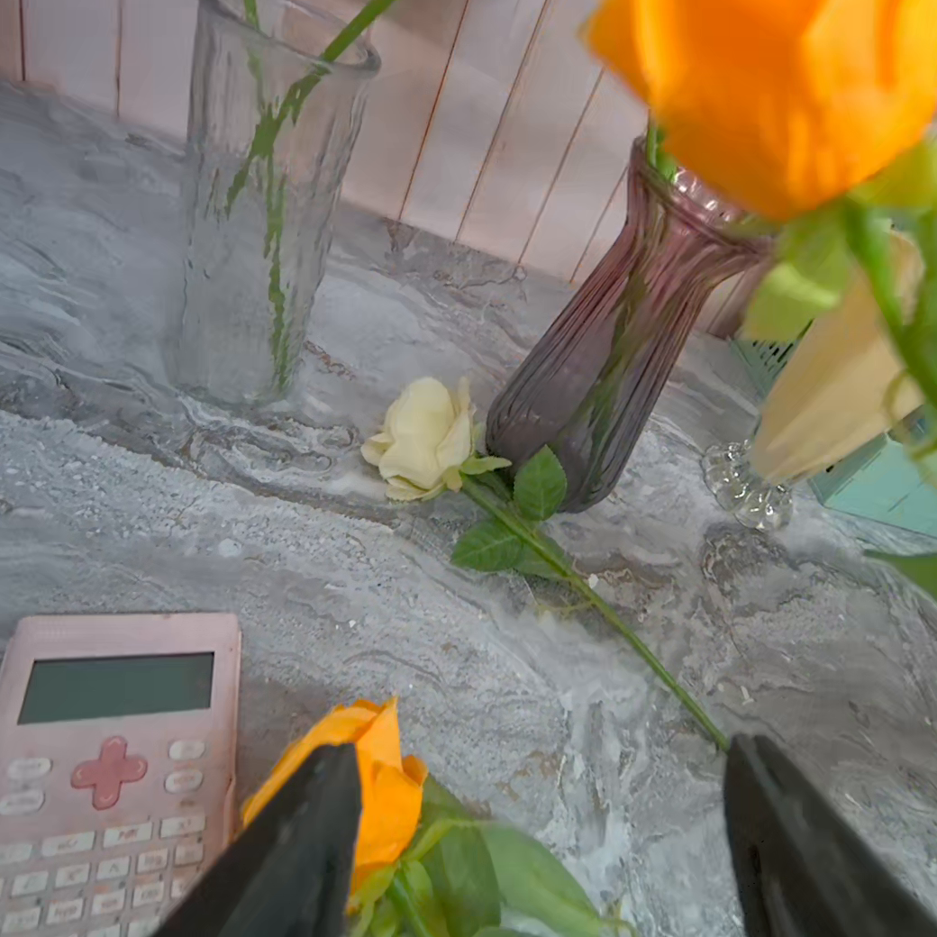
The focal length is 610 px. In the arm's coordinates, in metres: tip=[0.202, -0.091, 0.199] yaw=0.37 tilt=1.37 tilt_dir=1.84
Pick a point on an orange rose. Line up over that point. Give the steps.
Orange rose: pixel (397, 826)
Spot straight below the gripper: below the image
Error right in the image ≈ 0.011 m
Error up in the image ≈ 0.033 m
Image right, in the arm's axes = (cos(yaw), sin(yaw)) = (cos(0.37), sin(0.37)) = (0.932, 0.362)
Image up, in the arm's axes = (-sin(yaw), cos(yaw)) = (-0.362, 0.932)
Move = error right × image right + error up × image up = 0.011 × (0.932, 0.362) + 0.033 × (-0.362, 0.932) = (-0.002, 0.035) m
Target = tip + move = (0.202, -0.091) + (-0.002, 0.035) = (0.200, -0.056) m
Length of the move = √((-0.002)² + 0.035²) = 0.035 m
Lined up before moving (within 0.02 m)? 0.035 ≥ 0.02, so no
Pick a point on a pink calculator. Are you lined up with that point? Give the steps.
Pink calculator: pixel (91, 823)
Spot straight below the gripper: below the image
Error right in the image ≈ -0.082 m
Error up in the image ≈ 0.033 m
Image right, in the arm's axes = (cos(yaw), sin(yaw)) = (cos(0.37), sin(0.37)) = (0.932, 0.362)
Image up, in the arm's axes = (-sin(yaw), cos(yaw)) = (-0.362, 0.932)
Move = error right × image right + error up × image up = -0.082 × (0.932, 0.362) + 0.033 × (-0.362, 0.932) = (-0.088, 0.001) m
Target = tip + move = (0.202, -0.091) + (-0.088, 0.001) = (0.114, -0.090) m
Length of the move = √((-0.088)² + 0.001²) = 0.088 m
Lined up (within 0.02 m)? 0.088 ≥ 0.02, so no
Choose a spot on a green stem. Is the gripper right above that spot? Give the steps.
Green stem: pixel (541, 549)
Spot straight below the gripper: below the image
Error right in the image ≈ 0.084 m
Error up in the image ≈ 0.198 m
Image right, in the arm's axes = (cos(yaw), sin(yaw)) = (cos(0.37), sin(0.37)) = (0.932, 0.362)
Image up, in the arm's axes = (-sin(yaw), cos(yaw)) = (-0.362, 0.932)
Move = error right × image right + error up × image up = 0.084 × (0.932, 0.362) + 0.198 × (-0.362, 0.932) = (0.007, 0.215) m
Target = tip + move = (0.202, -0.091) + (0.007, 0.215) = (0.209, 0.124) m
Length of the move = √(0.007² + 0.215²) = 0.215 m
Lined up (within 0.02 m)? 0.215 ≥ 0.02, so no
